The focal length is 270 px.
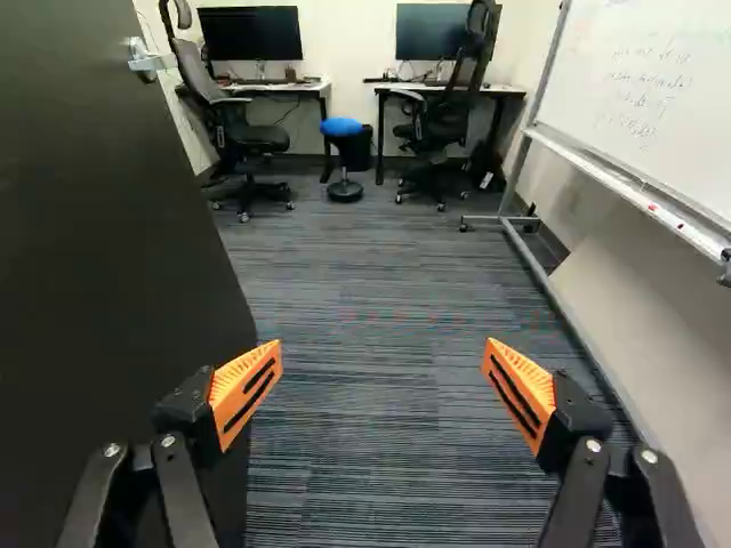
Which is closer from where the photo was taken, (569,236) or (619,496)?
(619,496)

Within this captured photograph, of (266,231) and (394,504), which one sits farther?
(266,231)

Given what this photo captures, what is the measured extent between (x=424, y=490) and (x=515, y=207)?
2175mm

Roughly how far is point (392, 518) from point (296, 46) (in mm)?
3182

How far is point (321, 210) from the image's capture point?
2.209 m

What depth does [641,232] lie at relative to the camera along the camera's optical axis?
1025mm

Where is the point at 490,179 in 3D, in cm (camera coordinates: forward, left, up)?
(247.9, -104.9, 97.2)

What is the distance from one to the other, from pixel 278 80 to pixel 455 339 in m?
2.762

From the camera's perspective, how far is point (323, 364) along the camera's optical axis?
3.772 ft

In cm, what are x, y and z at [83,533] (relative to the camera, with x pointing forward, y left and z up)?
(7.3, 8.4, -7.2)

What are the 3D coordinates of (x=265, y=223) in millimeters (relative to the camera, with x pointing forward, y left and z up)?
(2039, 822, 473)

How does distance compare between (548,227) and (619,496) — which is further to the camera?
(548,227)

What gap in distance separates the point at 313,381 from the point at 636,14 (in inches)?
68.95

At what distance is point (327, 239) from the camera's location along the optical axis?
1884mm

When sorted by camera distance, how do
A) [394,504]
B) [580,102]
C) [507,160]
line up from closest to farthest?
1. [394,504]
2. [580,102]
3. [507,160]

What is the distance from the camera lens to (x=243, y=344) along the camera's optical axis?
1048 mm

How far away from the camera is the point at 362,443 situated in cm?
92.8

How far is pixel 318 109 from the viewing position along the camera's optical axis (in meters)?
2.738

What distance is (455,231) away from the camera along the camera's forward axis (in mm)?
1986

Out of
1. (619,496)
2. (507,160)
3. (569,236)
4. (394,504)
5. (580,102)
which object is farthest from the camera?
(507,160)

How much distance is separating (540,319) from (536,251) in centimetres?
63.5

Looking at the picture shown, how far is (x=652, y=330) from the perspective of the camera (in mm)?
929

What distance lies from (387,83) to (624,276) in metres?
2.309
